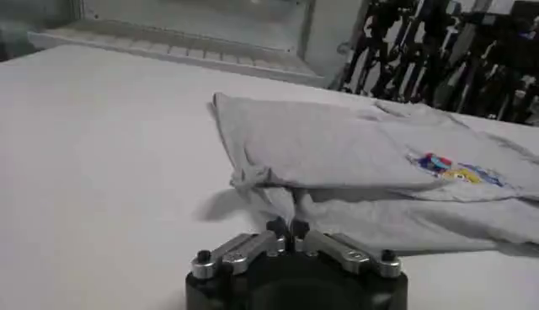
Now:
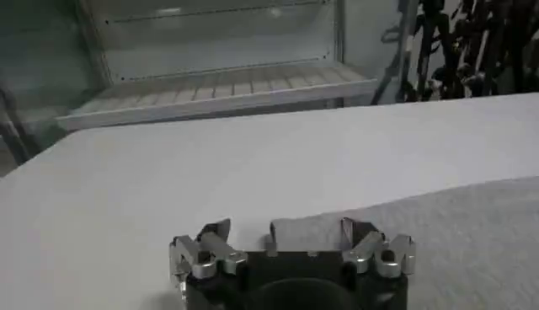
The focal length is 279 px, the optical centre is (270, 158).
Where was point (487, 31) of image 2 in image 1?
[413, 65]
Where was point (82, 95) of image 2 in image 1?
[53, 19]
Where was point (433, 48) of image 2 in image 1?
[371, 65]
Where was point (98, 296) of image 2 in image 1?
[119, 130]
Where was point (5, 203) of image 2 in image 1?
[28, 74]
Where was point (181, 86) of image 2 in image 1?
[157, 39]
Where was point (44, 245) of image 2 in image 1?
[72, 102]
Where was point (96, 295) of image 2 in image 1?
[117, 129]
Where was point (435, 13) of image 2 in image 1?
[379, 39]
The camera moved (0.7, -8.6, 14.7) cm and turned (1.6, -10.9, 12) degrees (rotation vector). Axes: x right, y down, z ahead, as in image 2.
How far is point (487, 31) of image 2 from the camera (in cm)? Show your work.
Match in image 1: (413, 65)
Lens distortion: small
Corrected for the turn = (413, 65) rotated by (-1.6, 10.9, -12) degrees = (460, 27)
Shift in x = 460 - 487 = -27 px
Pixels from centre = 460 - 270 = 190 px
Depth = (focal length · move right - pixels from centre · move ahead) / shift = (279 · 0.7 - 190 · 14.7) / (-27) = (195.3 - 2793) / (-27) = -2597.7 / (-27) = 96.2 cm
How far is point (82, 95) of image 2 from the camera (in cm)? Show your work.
Match in image 1: (53, 19)
Lens distortion: small
Corrected for the turn = (53, 19) rotated by (-1.6, 10.9, -12) degrees = (110, 81)
Shift in x = 110 - 82 = 28 px
Pixels from centre = 110 - 270 = -160 px
Depth = (focal length · move right - pixels from centre · move ahead) / shift = (279 · 0.7 - (-160) · 14.7) / 28 = (195.3 - (-2352)) / 28 = 2547.3 / 28 = 91.0 cm
